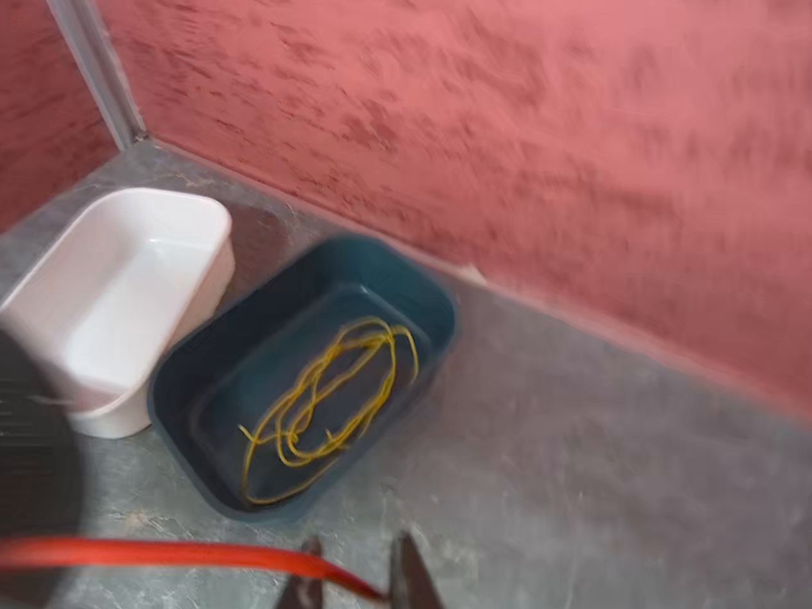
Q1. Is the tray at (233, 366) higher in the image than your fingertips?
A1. yes

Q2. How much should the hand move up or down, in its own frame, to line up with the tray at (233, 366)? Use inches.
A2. down by 5.2 in

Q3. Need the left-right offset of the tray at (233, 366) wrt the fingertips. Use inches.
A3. left by 4.2 in

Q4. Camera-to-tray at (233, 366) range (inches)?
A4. 15.8 in

